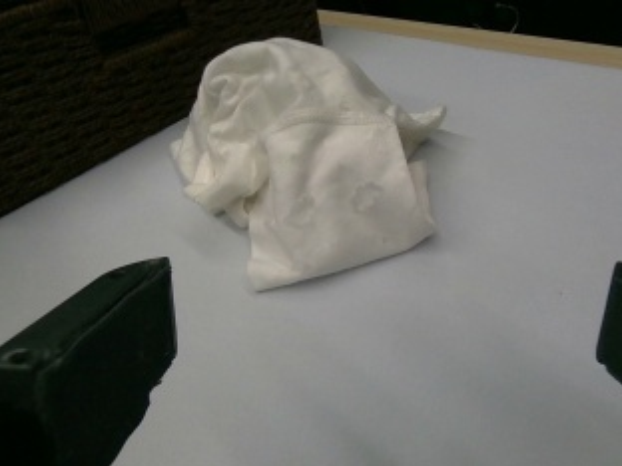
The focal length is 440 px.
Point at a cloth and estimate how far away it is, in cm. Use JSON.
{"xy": [310, 158], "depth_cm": 22.2}
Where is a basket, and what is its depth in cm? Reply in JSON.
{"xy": [70, 90], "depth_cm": 32.7}
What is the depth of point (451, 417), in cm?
17.4
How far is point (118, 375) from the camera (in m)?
0.066
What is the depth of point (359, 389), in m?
0.188
